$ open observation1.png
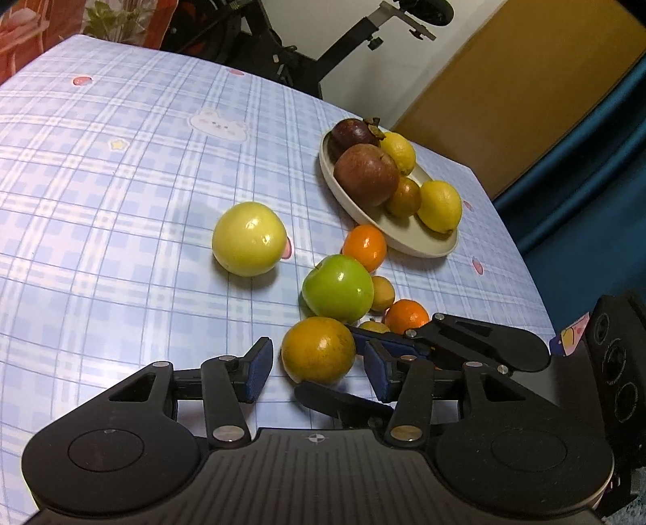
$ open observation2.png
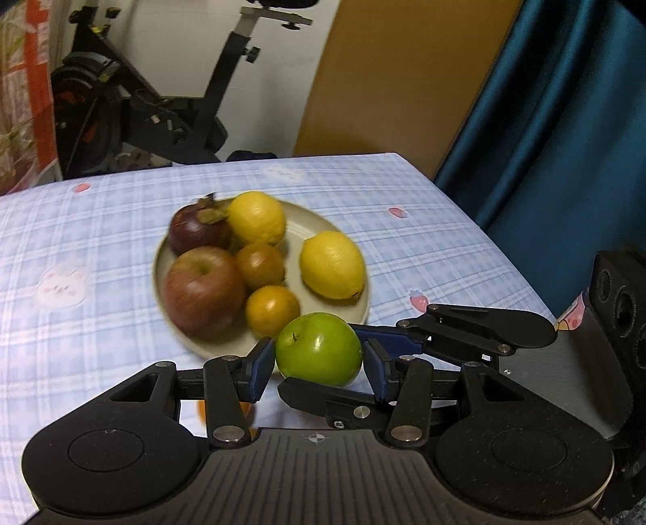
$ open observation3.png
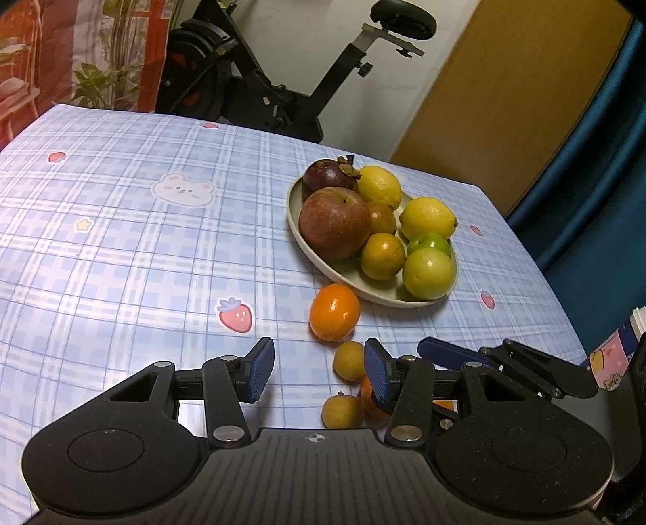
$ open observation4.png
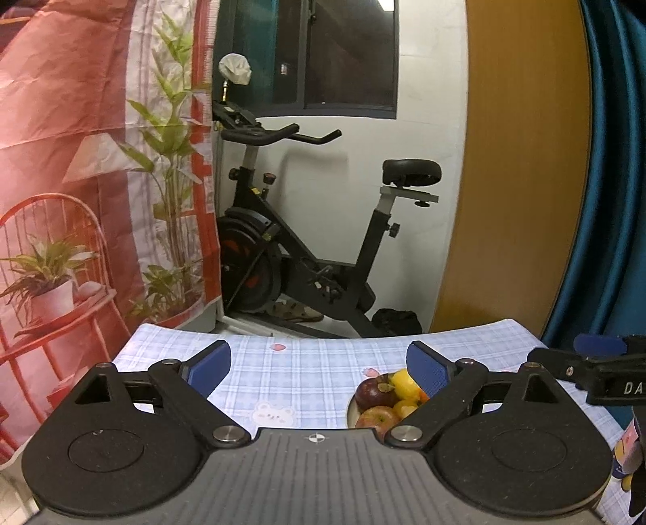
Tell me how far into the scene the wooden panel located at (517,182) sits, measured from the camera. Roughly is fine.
The depth is 519 millimetres.

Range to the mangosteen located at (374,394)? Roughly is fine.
373 millimetres or so.

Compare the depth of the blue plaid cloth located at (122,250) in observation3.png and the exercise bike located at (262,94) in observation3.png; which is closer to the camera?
The blue plaid cloth, I think.

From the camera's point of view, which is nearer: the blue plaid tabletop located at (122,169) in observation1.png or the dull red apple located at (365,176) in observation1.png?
The blue plaid tabletop is closer to the camera.

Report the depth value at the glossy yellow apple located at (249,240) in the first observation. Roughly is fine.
Estimated at 164 millimetres.

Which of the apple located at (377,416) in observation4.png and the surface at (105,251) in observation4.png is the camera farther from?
The surface at (105,251) in observation4.png lies farther out.

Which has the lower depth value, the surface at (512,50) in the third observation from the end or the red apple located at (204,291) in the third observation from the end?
The red apple located at (204,291) in the third observation from the end is nearer.

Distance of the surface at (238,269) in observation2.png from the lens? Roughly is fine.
Depth: 210 millimetres.

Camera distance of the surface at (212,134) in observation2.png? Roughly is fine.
Roughly 864 millimetres from the viewpoint.

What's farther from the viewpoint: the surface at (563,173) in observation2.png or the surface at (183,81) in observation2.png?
The surface at (183,81) in observation2.png.

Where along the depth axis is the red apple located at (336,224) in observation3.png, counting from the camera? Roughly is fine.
Roughly 227 millimetres from the viewpoint.

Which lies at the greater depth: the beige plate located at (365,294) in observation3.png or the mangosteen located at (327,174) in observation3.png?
Farther: the mangosteen

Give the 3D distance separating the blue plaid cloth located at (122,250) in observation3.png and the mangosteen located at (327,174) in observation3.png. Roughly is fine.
Roughly 191 millimetres in a straight line.

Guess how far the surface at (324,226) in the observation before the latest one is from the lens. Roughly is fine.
Approximately 228 millimetres.

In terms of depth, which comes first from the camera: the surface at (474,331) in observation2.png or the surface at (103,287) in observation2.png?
The surface at (474,331) in observation2.png is nearer the lens.

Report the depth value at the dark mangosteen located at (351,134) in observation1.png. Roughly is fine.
Approximately 283 millimetres.

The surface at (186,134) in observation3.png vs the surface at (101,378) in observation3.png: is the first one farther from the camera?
Yes

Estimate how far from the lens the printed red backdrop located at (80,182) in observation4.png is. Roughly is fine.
Around 581 millimetres.

